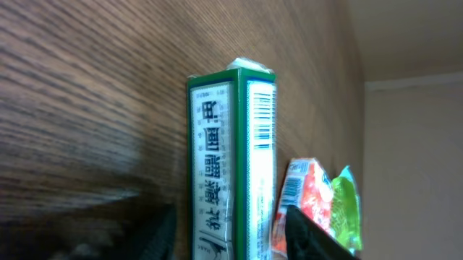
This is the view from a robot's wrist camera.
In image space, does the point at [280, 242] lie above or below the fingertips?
Below.
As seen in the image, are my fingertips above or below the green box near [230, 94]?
Below.
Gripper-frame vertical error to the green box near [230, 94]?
48 millimeters up.
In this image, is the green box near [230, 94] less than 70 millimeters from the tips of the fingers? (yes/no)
Yes.
